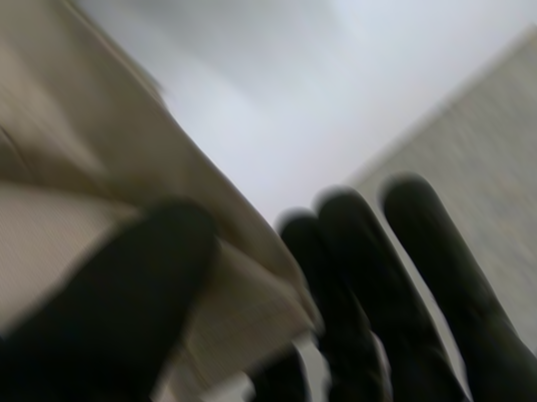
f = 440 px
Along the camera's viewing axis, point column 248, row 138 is 42.3 cm out.
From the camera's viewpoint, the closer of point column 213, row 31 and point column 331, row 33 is point column 213, row 31.
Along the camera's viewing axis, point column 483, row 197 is 58.4 cm out.
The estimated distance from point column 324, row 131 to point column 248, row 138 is 11.1 cm.
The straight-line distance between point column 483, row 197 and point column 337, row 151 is 21.6 cm.
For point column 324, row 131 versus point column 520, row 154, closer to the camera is point column 324, row 131.
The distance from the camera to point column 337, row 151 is 55.7 cm.
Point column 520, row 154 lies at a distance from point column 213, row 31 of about 47.3 cm.
